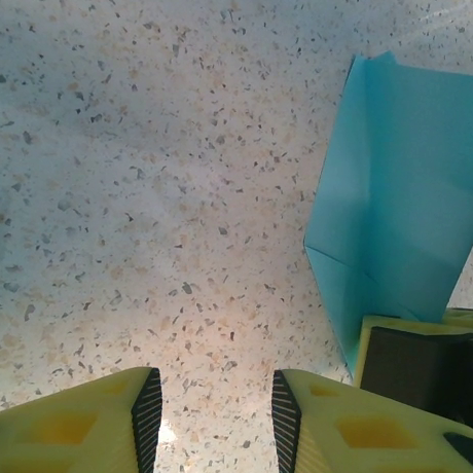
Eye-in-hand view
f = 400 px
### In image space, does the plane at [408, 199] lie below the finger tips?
no

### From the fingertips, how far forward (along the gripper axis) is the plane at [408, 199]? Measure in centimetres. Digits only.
10.9

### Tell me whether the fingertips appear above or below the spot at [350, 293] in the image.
below

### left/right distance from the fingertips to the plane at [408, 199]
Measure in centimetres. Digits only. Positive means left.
-8.9

